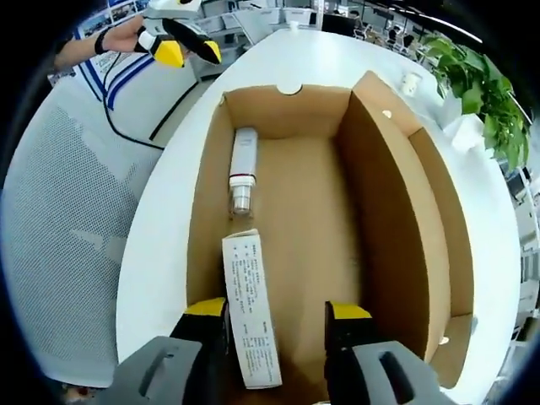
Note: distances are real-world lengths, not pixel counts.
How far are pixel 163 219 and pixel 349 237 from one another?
0.229 m

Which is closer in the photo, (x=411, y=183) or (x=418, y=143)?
(x=411, y=183)

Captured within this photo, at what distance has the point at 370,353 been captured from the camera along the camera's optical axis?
0.047m

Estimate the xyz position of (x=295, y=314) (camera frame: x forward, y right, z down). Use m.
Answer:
(0.158, 0.018, 0.096)

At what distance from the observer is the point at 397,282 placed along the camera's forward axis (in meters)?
0.119

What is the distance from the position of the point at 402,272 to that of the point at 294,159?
0.181 m

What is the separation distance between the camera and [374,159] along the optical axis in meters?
0.152

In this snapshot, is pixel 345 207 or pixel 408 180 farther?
pixel 345 207

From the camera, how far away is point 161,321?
0.152 m

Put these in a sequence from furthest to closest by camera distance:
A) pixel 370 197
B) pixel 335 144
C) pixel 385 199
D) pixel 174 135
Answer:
pixel 174 135, pixel 335 144, pixel 370 197, pixel 385 199

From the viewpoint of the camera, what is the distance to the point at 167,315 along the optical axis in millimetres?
155

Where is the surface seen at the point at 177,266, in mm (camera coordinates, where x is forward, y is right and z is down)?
(178, -115, 56)

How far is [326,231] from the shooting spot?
189 millimetres

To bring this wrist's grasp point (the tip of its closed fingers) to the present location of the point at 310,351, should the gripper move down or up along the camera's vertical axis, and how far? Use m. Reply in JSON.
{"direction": "down", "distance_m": 0.081}

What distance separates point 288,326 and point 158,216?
208 mm

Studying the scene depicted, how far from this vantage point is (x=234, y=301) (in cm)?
10.6

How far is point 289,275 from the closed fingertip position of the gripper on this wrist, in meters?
0.045

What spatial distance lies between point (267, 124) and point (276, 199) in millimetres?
102

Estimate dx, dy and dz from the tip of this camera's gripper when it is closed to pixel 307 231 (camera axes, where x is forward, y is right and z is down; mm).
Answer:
(61, 21, -40)

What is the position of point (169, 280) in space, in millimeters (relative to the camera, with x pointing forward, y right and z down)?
(171, -126, 73)

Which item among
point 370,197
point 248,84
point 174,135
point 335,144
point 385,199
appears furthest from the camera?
point 248,84

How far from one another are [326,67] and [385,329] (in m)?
0.580

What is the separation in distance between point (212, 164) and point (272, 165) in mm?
91

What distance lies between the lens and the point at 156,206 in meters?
0.206

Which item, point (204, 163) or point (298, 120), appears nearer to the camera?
point (204, 163)

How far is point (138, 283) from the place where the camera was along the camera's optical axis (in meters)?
0.167

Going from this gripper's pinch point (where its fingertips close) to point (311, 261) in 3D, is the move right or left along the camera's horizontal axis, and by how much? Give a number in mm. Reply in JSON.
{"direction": "right", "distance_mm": 24}
